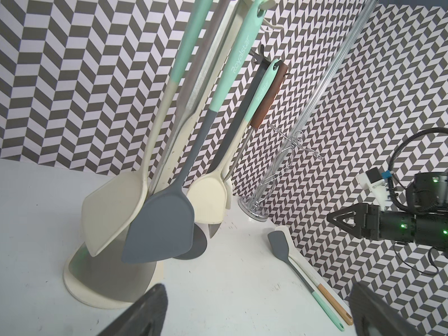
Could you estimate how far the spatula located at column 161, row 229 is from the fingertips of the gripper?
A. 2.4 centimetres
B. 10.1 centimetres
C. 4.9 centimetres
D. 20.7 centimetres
D
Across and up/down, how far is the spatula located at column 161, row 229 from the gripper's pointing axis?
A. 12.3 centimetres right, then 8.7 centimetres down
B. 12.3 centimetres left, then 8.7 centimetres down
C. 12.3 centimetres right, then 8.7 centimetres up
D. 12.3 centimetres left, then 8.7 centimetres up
B
